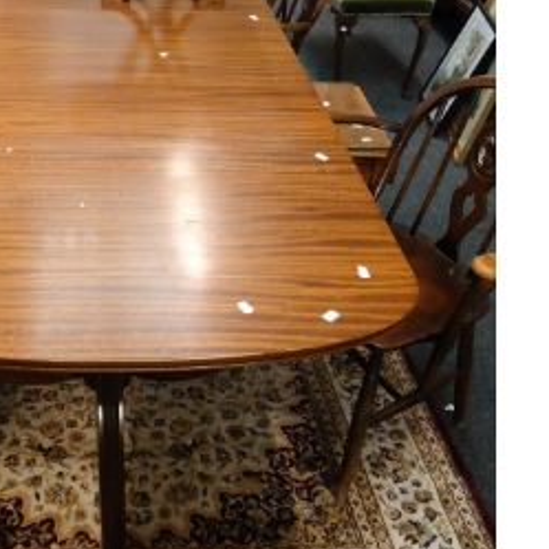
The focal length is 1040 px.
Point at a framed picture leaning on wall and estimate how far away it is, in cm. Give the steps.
Location: (464, 54)
Endpoints: (437, 115), (488, 16)
Size in pixels = √((488 − 437)² + (115 − 16)²) = 111 px
Real size ≈ 40.3 cm
Distance = focal length × real size / size in pixels = 1040 × 40.3 / 111 = 377.6 cm
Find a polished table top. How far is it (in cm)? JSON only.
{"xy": [106, 179], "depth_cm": 222.0}
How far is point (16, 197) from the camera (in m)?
2.17
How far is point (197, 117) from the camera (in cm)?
240.0
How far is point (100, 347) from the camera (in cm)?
192.5
